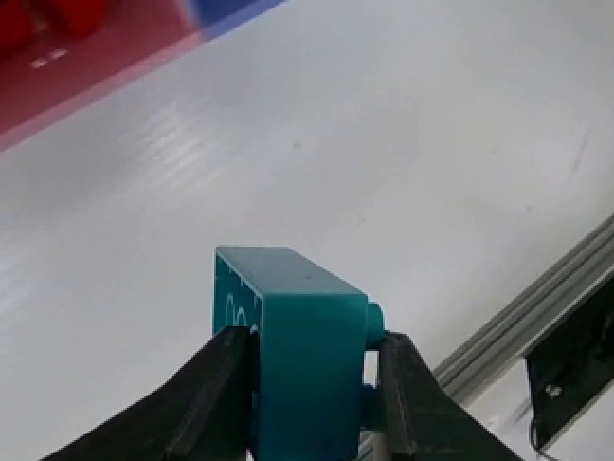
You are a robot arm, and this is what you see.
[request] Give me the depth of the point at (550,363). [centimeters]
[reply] 54.0 cm
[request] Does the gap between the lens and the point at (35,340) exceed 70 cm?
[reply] no
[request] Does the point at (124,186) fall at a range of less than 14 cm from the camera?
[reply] no
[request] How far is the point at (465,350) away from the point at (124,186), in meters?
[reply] 0.273 m
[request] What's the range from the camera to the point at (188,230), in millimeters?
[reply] 337 mm
